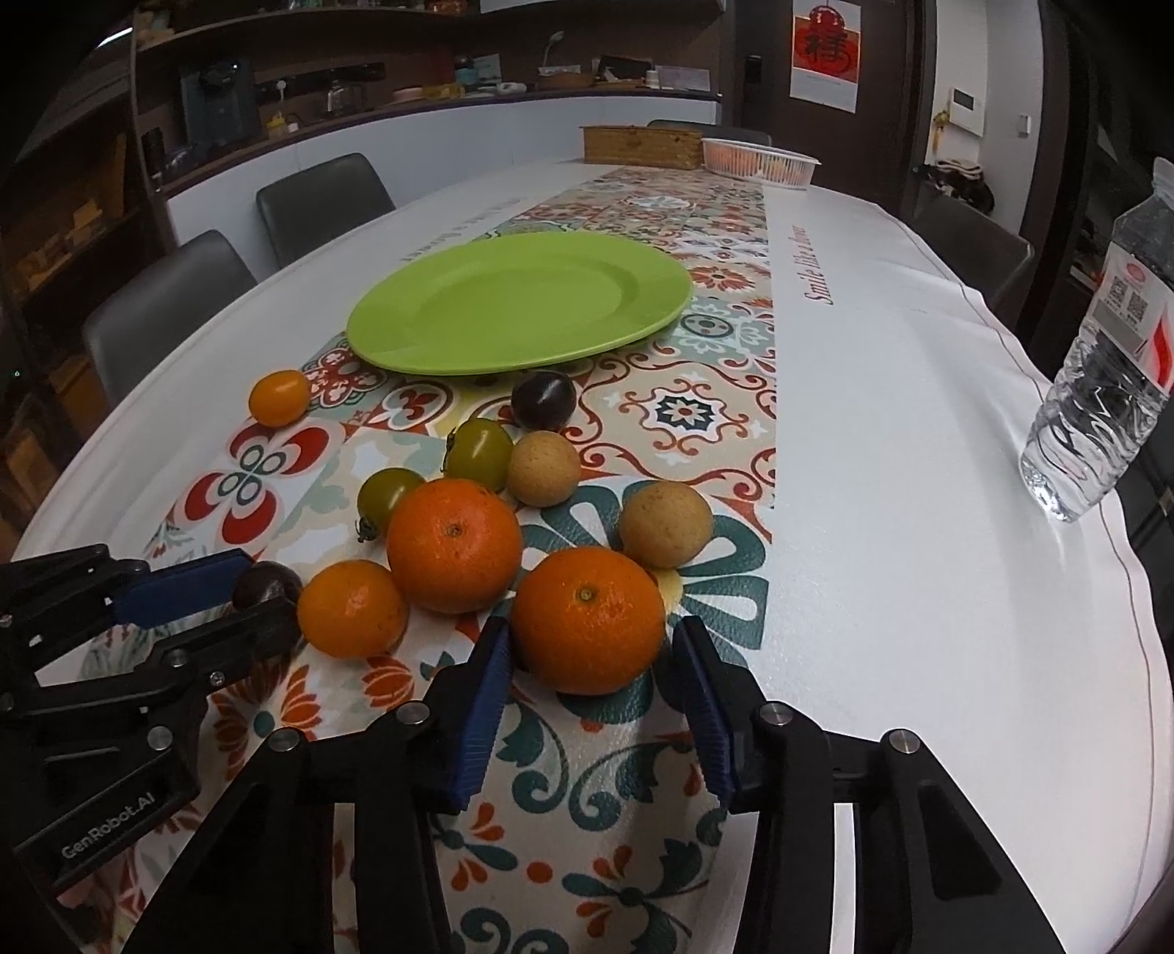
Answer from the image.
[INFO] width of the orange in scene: 39 millimetres
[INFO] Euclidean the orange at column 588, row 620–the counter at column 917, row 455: 190 millimetres
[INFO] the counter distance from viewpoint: 185 millimetres
